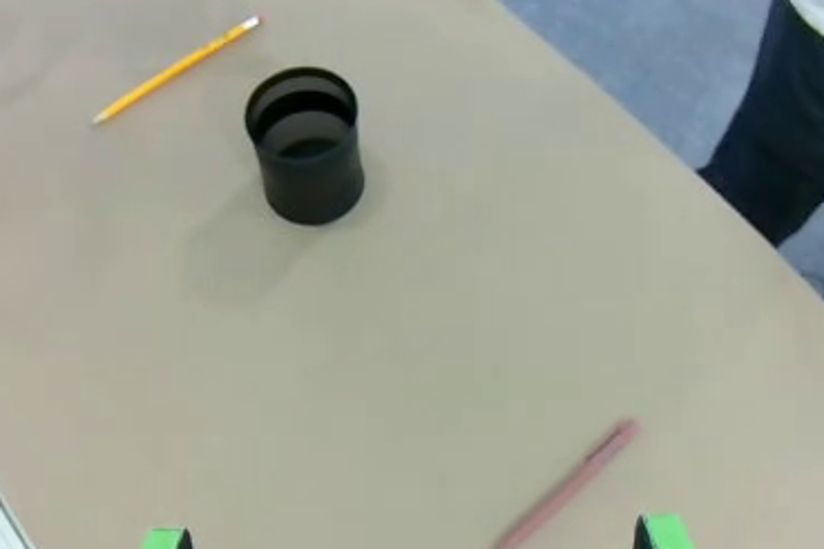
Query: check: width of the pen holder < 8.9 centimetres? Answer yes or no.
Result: Yes.
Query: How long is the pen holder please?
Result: 11.9 centimetres.
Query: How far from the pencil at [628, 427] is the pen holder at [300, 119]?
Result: 33.9 centimetres.
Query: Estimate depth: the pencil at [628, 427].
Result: 57.4 centimetres.
